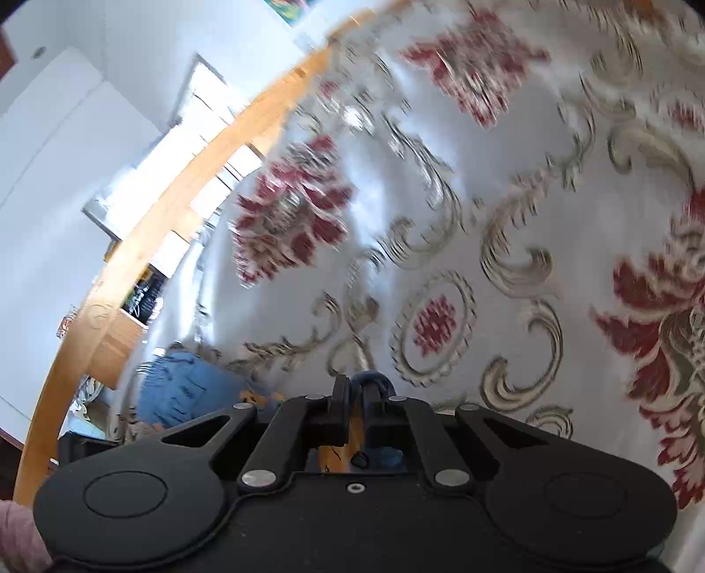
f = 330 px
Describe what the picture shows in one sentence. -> A tilted view over a black gripper shows a shiny silvery bedspread with red floral and gold scroll patterns, a blue and orange item lying on it, and a wooden rail along its edge with a white-walled room beyond.
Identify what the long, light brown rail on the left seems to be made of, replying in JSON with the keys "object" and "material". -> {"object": "light brown rail", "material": "wood"}
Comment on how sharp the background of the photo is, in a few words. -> Somewhat soft and blurry
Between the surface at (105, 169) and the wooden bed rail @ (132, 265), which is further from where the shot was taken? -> The surface at (105, 169)
